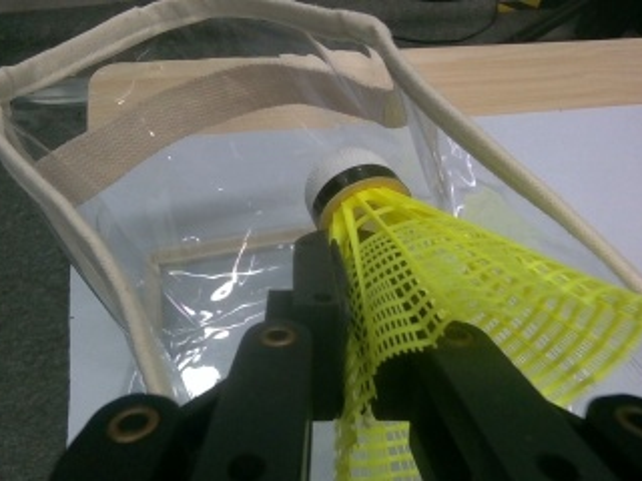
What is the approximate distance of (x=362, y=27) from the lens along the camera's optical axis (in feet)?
0.434

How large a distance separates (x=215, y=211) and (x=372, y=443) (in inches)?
9.41

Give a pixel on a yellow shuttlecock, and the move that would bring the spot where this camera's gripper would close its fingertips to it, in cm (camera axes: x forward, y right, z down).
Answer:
[436, 271], offset (-2.7, 1.9, -0.1)

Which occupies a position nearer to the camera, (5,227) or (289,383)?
(289,383)

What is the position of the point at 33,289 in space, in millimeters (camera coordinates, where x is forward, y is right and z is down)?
(920, -633, 108)

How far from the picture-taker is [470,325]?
78 mm

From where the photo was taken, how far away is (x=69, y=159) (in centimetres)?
17.5

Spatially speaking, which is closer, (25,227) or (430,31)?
(25,227)

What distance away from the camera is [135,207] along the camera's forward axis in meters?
0.288

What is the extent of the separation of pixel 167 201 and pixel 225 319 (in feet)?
0.304

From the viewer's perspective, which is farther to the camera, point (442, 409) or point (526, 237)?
point (526, 237)

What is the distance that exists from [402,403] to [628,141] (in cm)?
41.9

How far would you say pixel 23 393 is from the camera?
2.744 ft

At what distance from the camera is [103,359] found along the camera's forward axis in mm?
252

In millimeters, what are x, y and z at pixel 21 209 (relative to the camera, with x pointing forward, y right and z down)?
(991, -711, -74)

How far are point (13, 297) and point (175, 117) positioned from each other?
3.090 ft

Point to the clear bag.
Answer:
[123, 271]

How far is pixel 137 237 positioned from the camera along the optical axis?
27.8 cm

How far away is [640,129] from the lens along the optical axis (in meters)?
0.399
